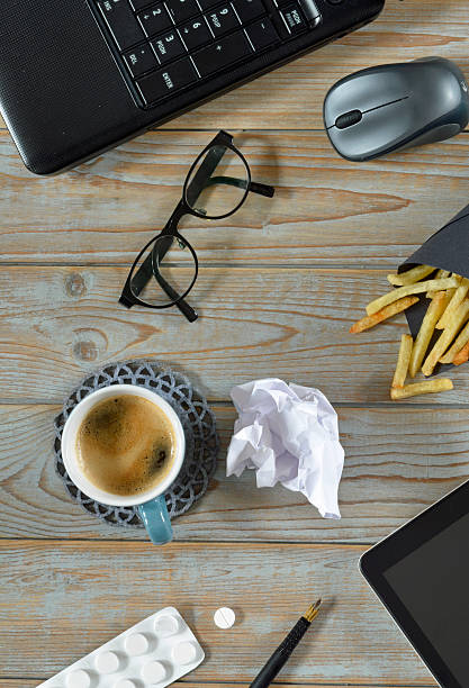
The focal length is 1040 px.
| the crumpled paper ball at [288, 441] depth estimate (millimetres) | 686 |
| the black framed eyeglasses at [171, 249] camera depth (millimetres) | 698 |
| depth to the gray crocheted coaster at [190, 425] (millimetres) | 697 |
| sensor-to-teal coffee mug at [140, 500] distance (millimetres) | 648 |
| the eyeglass lens at [217, 182] z distance from camera (millimetres) | 698 |
| the spot at pixel [143, 550] camera range (millimetres) | 694 |
| camera range to the spot at pixel [77, 373] (millimetres) | 699 |
